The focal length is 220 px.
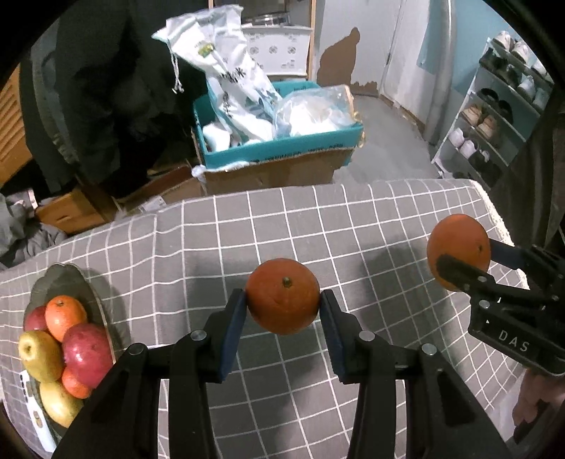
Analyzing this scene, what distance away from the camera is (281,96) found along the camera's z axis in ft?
1.714

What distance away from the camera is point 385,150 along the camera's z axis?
3.244 feet

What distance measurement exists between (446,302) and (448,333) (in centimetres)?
4.4

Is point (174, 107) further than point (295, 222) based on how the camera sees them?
Yes

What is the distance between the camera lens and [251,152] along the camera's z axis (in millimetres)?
369

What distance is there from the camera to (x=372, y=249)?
255 millimetres

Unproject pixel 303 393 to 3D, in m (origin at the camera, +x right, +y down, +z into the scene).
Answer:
(0.022, 0.148, 0.168)

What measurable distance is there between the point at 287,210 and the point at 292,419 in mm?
230

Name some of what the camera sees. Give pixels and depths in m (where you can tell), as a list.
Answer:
- plate (67, 279)
- grey checked cloth (283, 219): 0.255 m

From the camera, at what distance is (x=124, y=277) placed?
20.6 centimetres

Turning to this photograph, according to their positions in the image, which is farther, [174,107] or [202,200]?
[174,107]

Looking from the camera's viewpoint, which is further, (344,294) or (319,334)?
(344,294)

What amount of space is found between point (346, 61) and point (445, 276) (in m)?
1.670

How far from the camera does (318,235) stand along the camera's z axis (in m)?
0.254

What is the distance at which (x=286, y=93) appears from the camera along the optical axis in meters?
0.522

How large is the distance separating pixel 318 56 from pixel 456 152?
106.8 centimetres

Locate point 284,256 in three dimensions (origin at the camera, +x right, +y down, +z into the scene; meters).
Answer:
(0.004, 0.021, 0.239)

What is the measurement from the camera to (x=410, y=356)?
0.063m
